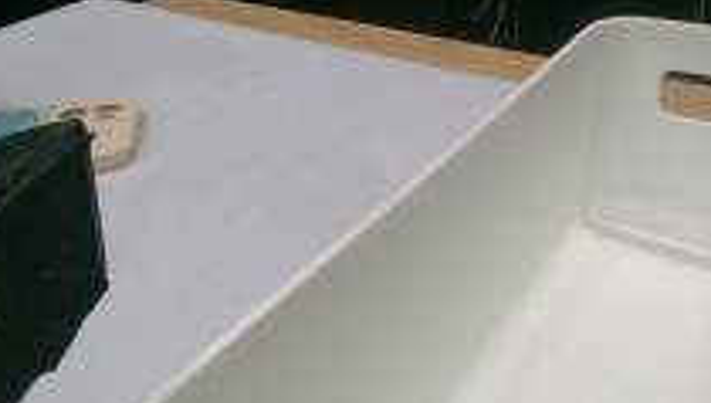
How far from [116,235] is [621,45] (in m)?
0.252

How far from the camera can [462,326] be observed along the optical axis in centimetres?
25.5

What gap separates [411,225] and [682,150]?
17.1 centimetres

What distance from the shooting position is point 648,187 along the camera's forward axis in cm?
33.0

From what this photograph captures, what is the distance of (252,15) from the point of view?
69.4cm

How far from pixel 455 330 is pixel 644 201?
0.136m

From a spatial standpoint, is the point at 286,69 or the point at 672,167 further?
the point at 286,69

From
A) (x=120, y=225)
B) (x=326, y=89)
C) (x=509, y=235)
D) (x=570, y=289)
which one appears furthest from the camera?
(x=326, y=89)

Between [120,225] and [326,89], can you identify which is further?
[326,89]

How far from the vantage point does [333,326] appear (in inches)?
7.38

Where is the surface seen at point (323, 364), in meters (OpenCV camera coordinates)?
(-0.008, 0.040, 0.188)

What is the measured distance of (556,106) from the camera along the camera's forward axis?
28.1 cm

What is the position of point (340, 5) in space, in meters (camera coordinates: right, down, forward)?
(-0.033, -0.444, 1.632)

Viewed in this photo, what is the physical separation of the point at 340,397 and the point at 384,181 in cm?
20.6

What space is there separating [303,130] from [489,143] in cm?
22.6

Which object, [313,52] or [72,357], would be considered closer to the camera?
[72,357]

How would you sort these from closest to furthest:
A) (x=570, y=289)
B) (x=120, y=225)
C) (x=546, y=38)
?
(x=570, y=289)
(x=120, y=225)
(x=546, y=38)

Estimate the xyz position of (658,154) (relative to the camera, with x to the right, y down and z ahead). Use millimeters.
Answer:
(136, -21, 322)

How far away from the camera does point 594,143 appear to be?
1.082 feet

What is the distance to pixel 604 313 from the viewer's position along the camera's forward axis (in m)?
0.294

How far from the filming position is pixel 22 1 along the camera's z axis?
1376 mm

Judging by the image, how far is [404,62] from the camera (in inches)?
21.09

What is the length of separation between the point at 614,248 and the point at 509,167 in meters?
0.101
